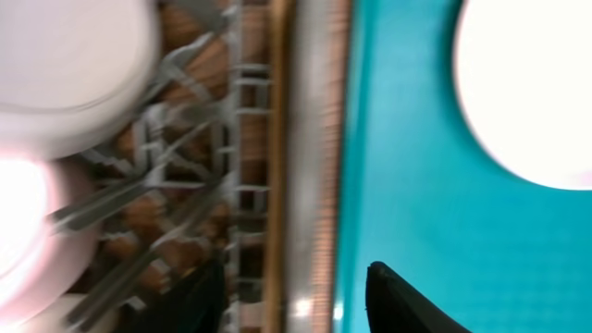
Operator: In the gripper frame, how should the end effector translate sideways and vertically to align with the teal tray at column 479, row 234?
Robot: right by 14.4 centimetres, down by 7.8 centimetres
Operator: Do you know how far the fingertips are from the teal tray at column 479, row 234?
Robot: approx 20.2 centimetres
